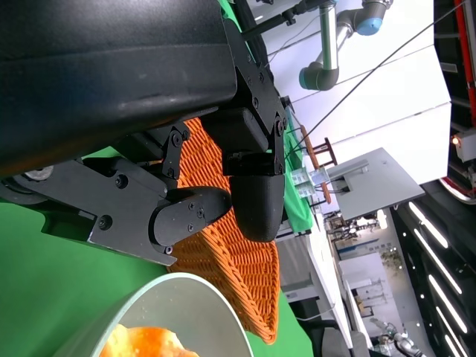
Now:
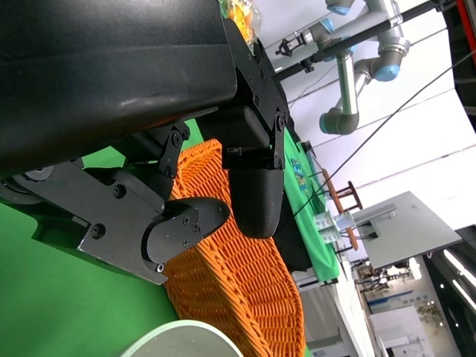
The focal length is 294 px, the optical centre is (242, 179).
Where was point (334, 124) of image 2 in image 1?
[314, 80]
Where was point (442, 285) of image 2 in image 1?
[404, 234]
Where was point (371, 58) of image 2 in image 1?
[354, 9]
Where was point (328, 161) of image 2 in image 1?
[306, 117]
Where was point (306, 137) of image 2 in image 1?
[285, 92]
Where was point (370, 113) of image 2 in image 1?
[350, 68]
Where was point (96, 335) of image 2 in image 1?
[92, 284]
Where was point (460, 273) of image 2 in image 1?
[421, 223]
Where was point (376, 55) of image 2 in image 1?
[360, 6]
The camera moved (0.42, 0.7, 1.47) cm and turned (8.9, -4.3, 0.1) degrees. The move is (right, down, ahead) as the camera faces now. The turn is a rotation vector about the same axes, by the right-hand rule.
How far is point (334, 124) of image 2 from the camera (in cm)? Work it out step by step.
Match in image 1: (314, 80)
Lens distortion: small
Corrected for the turn = (314, 80) rotated by (-8.9, 4.3, -0.1) degrees = (334, 127)
Disparity in y = 127 − 124 = 3 px, too small to triangulate
Depth by eye ≈ 148.5 cm
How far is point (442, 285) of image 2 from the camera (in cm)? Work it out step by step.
Match in image 1: (404, 234)
Lens distortion: small
Corrected for the turn = (404, 234) rotated by (-8.9, 4.3, -0.1) degrees = (442, 287)
Disparity in y = 287 − 285 = 2 px, too small to triangulate
Depth by eye ≈ 468.1 cm
